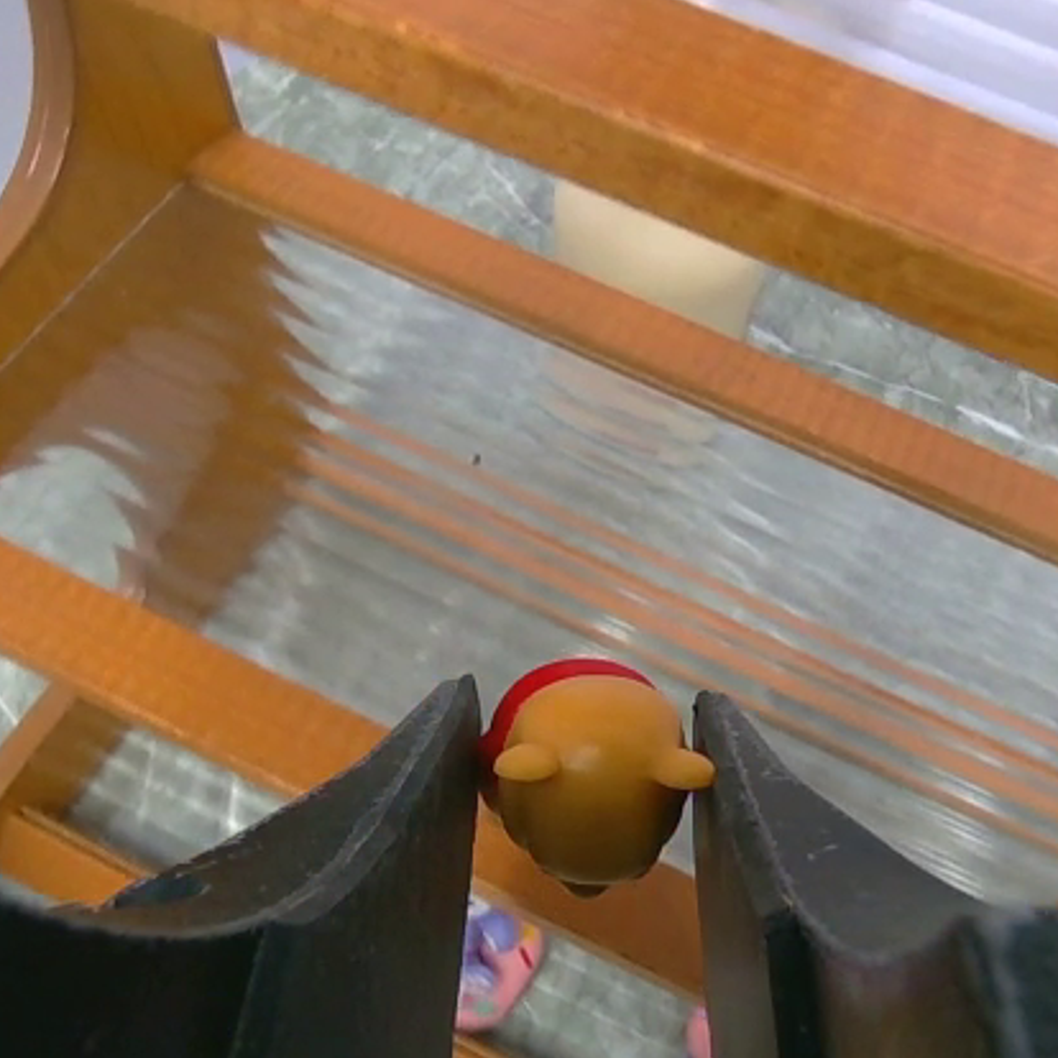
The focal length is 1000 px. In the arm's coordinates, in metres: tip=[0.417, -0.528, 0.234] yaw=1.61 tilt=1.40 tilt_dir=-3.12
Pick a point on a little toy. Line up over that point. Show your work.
Little toy: pixel (594, 767)
Spot straight below the gripper: (592, 713)
Error right in the picture ≈ -0.001 m
Error up in the picture ≈ -0.018 m
Picture right, in the arm's axes = (cos(yaw), sin(yaw)) = (cos(1.61), sin(1.61)) = (-0.039, 0.999)
Picture up, in the arm's axes = (-sin(yaw), cos(yaw)) = (-0.999, -0.039)
Move = error right × picture right + error up × picture up = -0.001 × (-0.039, 0.999) + (-0.018) × (-0.999, -0.039) = (0.018, 0.000) m
Goal = tip + move = (0.417, -0.528) + (0.018, 0.000) = (0.435, -0.528) m
Distance to move = √(0.018² + 0.000²) = 0.018 m
Lined up to begin with (within 0.02 m)? 0.018 < 0.02, so yes
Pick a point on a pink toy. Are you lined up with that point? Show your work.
Pink toy: pixel (502, 946)
Spot straight below the gripper: (592, 713)
Error right in the picture ≈ -0.017 m
Error up in the picture ≈ -0.002 m
Picture right, in the arm's axes = (cos(yaw), sin(yaw)) = (cos(1.61), sin(1.61)) = (-0.039, 0.999)
Picture up, in the arm's axes = (-sin(yaw), cos(yaw)) = (-0.999, -0.039)
Move = error right × picture right + error up × picture up = -0.017 × (-0.039, 0.999) + (-0.002) × (-0.999, -0.039) = (0.003, -0.017) m
Goal = tip + move = (0.417, -0.528) + (0.003, -0.017) = (0.420, -0.545) m
Distance to move = √(0.003² + (-0.017)²) = 0.017 m
Lined up (within 0.02 m)? 0.017 < 0.02, so yes
